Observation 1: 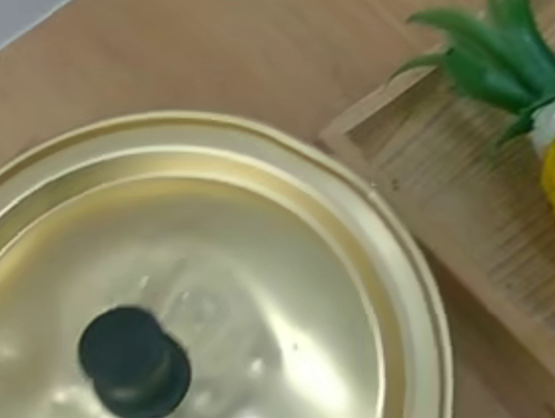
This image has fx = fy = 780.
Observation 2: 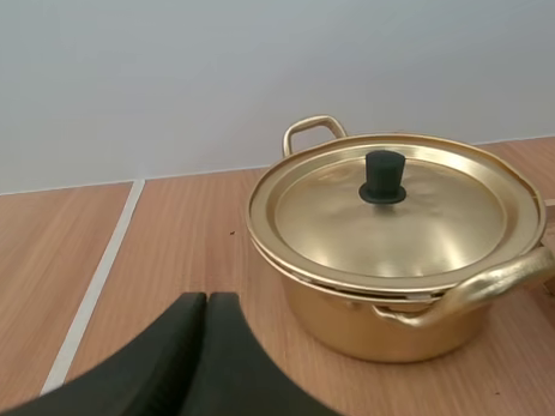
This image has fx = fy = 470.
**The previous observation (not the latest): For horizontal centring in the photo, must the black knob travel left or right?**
Right.

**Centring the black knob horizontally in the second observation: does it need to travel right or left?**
Left.

